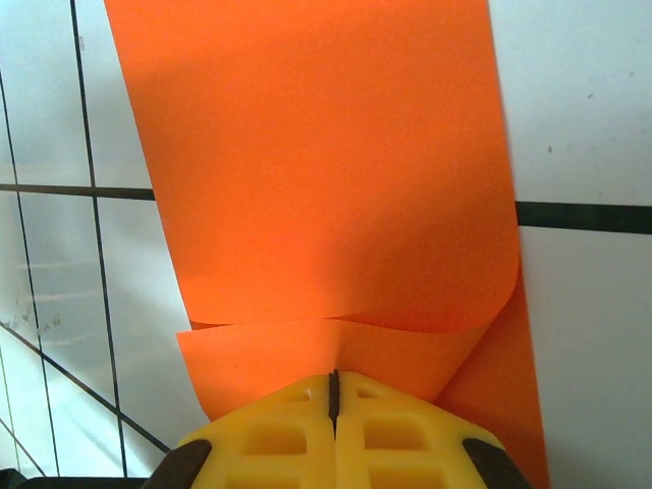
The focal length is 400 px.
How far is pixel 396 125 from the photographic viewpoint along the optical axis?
77 mm

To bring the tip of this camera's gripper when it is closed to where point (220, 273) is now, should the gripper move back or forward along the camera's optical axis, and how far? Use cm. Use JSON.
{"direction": "forward", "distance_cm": 2.7}

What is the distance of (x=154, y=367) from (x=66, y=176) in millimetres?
96

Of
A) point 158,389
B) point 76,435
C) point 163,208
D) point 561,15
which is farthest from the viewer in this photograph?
point 76,435

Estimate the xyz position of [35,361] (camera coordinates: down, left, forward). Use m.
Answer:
(0.072, 0.185, 0.254)

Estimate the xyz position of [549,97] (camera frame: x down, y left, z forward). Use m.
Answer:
(-0.023, -0.034, 0.061)

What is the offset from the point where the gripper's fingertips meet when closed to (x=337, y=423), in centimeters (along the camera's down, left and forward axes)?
(-0.5, 0.0, -2.5)

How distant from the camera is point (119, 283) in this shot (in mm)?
162

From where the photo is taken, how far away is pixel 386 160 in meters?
0.080

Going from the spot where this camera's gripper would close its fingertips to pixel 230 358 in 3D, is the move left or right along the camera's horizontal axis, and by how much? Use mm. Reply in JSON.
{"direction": "left", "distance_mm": 31}

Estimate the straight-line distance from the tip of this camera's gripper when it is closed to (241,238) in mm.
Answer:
49

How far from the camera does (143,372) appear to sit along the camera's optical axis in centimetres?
16.1

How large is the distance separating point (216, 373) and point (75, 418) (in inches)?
5.90

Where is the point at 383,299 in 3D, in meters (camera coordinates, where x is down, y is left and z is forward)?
(0.011, -0.012, 0.086)

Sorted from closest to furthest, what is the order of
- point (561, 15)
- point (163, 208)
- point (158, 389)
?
point (561, 15)
point (163, 208)
point (158, 389)

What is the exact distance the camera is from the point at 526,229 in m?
0.066

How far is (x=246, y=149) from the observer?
0.105 metres

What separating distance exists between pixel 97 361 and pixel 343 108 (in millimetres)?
174

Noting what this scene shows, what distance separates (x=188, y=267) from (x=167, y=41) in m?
0.068

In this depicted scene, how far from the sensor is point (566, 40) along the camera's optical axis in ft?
0.192

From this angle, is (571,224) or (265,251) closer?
(571,224)

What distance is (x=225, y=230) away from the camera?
0.377 feet

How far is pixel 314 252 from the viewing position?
3.78 inches

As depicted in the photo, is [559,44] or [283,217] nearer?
[559,44]

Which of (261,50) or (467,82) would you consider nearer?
(467,82)

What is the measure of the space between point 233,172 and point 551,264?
0.079 metres
